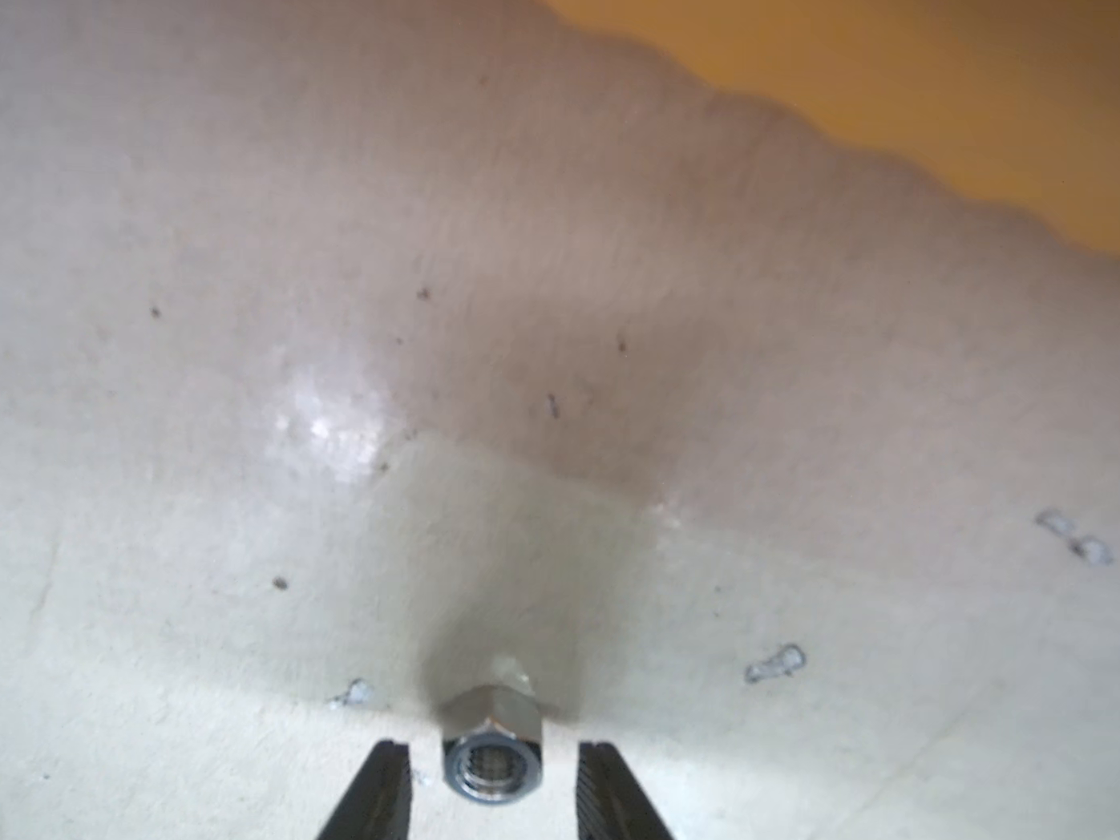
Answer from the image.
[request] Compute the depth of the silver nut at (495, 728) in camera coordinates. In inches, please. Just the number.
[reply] 3.9
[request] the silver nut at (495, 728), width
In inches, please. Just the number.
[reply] 0.7
